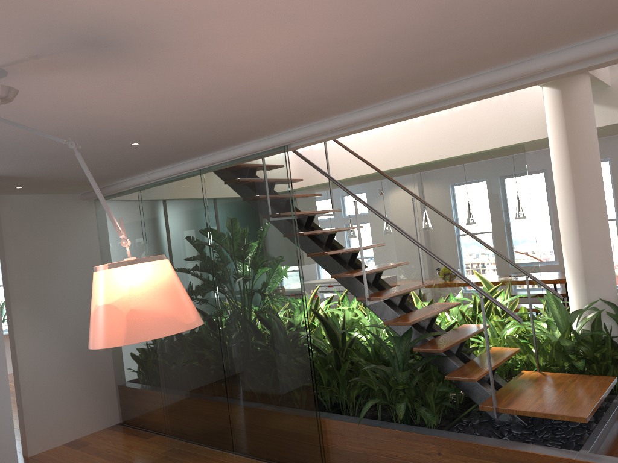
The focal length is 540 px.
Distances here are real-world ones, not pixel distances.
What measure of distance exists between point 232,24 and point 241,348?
285 cm

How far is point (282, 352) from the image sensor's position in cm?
382

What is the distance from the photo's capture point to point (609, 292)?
3.86m

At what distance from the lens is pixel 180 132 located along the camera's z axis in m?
3.18

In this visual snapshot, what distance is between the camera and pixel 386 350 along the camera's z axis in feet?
11.6

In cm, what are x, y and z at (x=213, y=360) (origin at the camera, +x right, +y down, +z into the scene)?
(-77, 104, 432)

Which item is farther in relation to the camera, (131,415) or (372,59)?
(131,415)

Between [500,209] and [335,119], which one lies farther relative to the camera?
[500,209]

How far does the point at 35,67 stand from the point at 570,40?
215 centimetres

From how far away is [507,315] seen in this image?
4.81 meters

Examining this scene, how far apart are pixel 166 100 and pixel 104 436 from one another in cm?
383

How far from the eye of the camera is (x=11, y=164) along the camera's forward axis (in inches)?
138

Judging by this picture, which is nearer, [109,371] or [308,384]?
[308,384]

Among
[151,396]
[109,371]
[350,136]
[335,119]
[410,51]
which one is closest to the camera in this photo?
[410,51]

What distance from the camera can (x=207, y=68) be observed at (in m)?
2.11

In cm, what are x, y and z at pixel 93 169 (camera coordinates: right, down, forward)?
(-164, -47, 407)

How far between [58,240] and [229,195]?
2.13 metres

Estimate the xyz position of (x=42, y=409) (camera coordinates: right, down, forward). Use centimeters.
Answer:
(-243, 162, 487)

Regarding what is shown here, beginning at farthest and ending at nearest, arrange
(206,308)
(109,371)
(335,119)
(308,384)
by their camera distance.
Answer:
(109,371), (206,308), (308,384), (335,119)

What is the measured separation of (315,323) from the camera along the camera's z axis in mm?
5574

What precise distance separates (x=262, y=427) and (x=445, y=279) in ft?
8.58

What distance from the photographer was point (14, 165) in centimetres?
355

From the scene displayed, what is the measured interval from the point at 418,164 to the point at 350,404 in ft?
9.47
